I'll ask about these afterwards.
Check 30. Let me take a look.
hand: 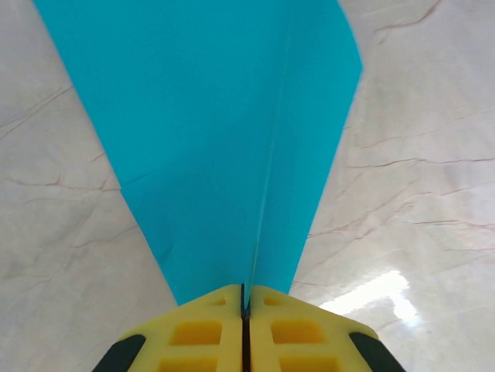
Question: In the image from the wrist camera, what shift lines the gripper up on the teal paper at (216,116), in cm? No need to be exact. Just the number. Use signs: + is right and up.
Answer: -1, +5

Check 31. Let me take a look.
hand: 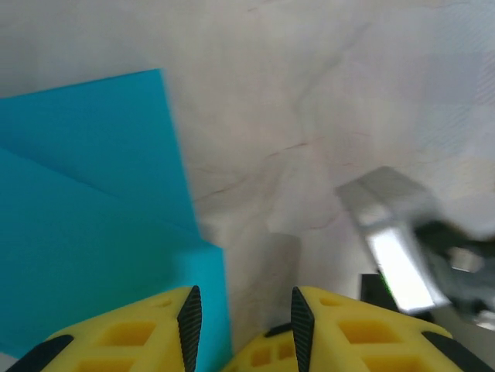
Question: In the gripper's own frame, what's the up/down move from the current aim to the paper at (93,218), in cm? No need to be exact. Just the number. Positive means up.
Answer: +3

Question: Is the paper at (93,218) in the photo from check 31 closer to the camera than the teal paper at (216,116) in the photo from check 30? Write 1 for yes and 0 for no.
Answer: 1

